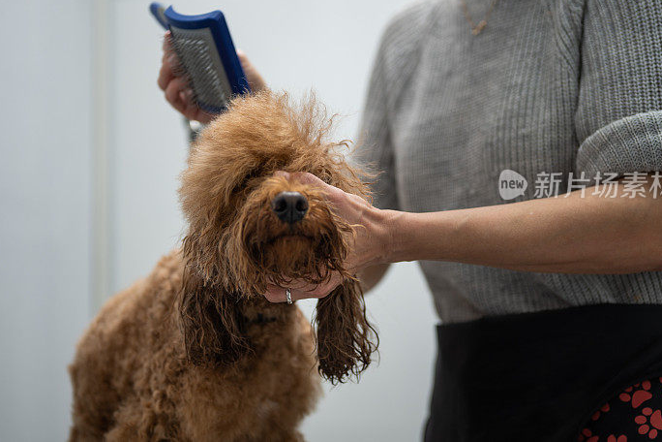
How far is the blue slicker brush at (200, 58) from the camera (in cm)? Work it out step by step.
Opposite edges: (159, 3), (214, 114)
Physical size across the view: about 16.5 cm
Apparent size = sqrt((214 - 159)^2 + (114 - 3)^2) = 124 px
Focal length: about 600 px
Distance = focal length * physical size / apparent size = 600 * 16.5 / 124 = 79.8 cm
